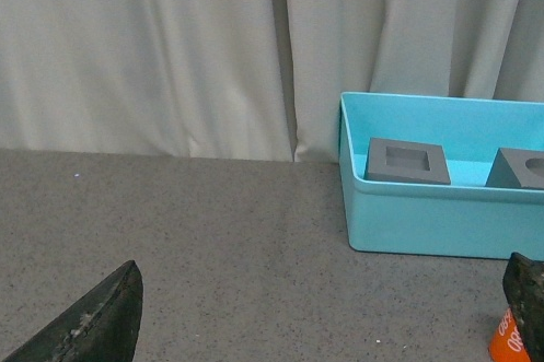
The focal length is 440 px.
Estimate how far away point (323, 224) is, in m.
0.55
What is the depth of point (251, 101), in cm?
62.8
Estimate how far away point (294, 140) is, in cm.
65.9
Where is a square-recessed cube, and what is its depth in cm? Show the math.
Location: (403, 162)
Edges: (368, 158), (446, 165)
Size in pixels = sqrt((446 - 368)^2 + (165 - 158)^2) = 78 px
True size: about 9.2 cm
Distance = focal length * true size / size in pixels = 440 * 9.2 / 78 = 51.9 cm
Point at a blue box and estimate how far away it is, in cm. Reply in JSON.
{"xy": [462, 218], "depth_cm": 46.0}
